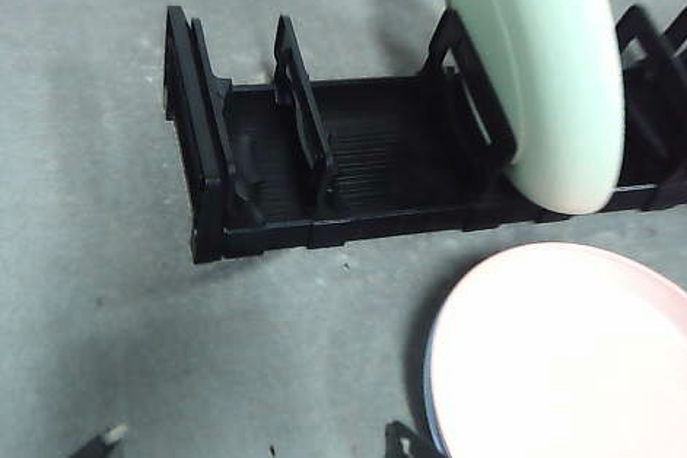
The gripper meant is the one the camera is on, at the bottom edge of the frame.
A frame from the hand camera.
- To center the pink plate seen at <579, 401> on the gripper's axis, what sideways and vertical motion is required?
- 0.181 m to the right, 0.121 m down
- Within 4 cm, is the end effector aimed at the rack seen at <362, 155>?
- no
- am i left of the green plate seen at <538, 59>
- yes
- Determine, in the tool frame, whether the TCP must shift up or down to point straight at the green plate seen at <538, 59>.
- up
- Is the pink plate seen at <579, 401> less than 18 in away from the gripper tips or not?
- yes
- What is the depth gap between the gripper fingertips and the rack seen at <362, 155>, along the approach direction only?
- about 0.325 m
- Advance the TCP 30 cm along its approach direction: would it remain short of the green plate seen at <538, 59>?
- no
